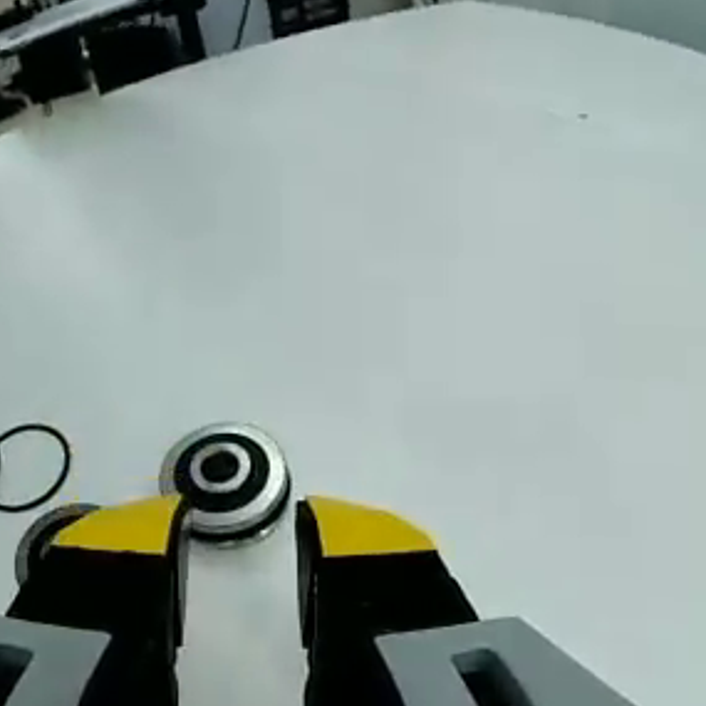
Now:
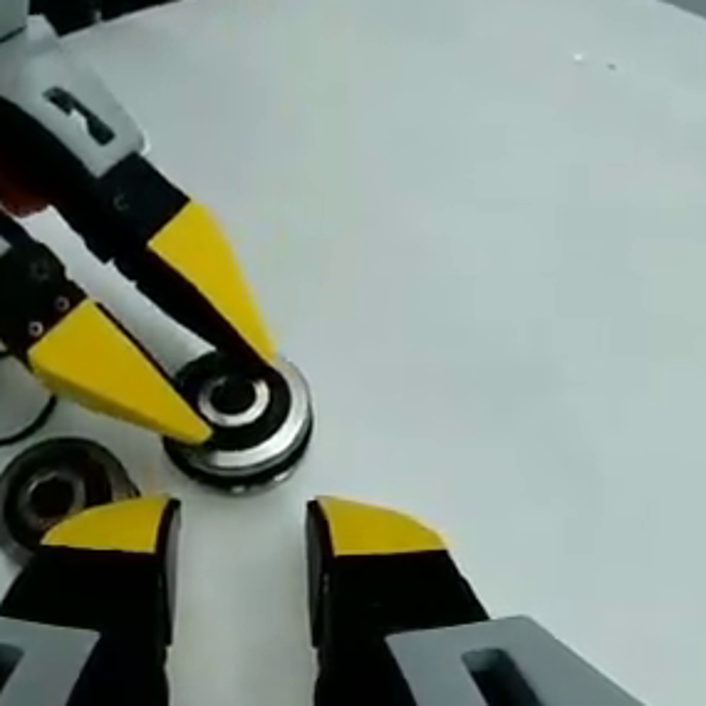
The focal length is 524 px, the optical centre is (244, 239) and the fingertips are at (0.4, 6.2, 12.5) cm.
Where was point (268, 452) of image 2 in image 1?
[251, 512]
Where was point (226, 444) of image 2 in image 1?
[215, 507]
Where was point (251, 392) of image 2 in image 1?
[235, 463]
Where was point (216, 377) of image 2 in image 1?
[206, 450]
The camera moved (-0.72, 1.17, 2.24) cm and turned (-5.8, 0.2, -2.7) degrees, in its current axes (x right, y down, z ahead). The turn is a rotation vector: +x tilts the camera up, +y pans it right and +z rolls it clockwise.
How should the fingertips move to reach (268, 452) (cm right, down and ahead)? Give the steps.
In image 1: (251, 512)
Lens distortion: noticeable, but triangulation still works here
Corrected for the turn = (251, 512) rotated by (5.8, -0.2, 2.7) degrees = (238, 448)
Disparity in x = 238 − 268 = -30 px
Pixels from centre = 238 − 244 = -6 px
Depth = (focal length × move right − pixels from centre × move ahead) ÷ disparity = (524 × (-0.72) − (-6) × 2.24) ÷ (-30) = (-377.28 − (-13.44)) ÷ (-30) = -363.84 ÷ (-30) = 12.1 cm
Right of the camera ≈ 0.6 cm
Down from the camera ≈ 5.2 cm
From the fingertips = (right, down, depth) − fingertips = (0.6, 5.2, 12.1) − (0.4, 6.2, 12.5) = (0.2, -1.0, -0.4) cm
Would closing now pinch that exact spot? yes
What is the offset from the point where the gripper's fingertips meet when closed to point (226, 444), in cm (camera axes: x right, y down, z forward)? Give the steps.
In image 1: (215, 507)
Lens distortion: too large to triangulate
Depth by eye ≈ 13.1 cm
Right of the camera ≈ -0.5 cm
Down from the camera ≈ 5.4 cm
From the fingertips = (right, down, depth) − fingertips = (-0.5, 5.4, 13.1) − (0.4, 6.2, 12.5) = (-0.9, -0.8, 0.6) cm
Would closing now pinch that exact spot? maybe
